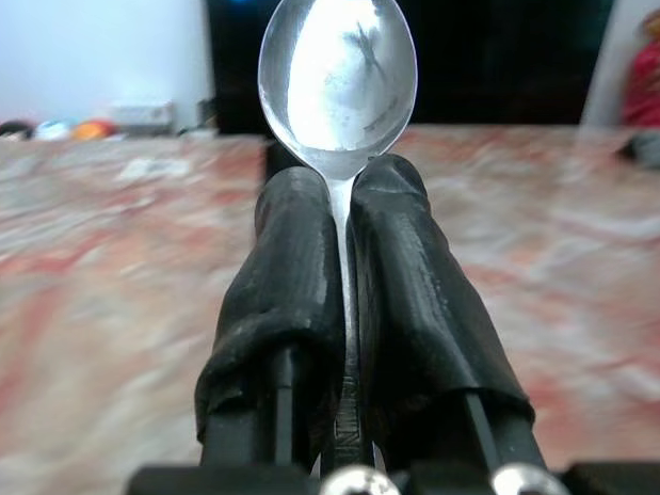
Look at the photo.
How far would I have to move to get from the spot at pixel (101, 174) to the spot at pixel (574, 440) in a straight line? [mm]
633 millimeters
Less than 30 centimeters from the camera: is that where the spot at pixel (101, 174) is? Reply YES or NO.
NO
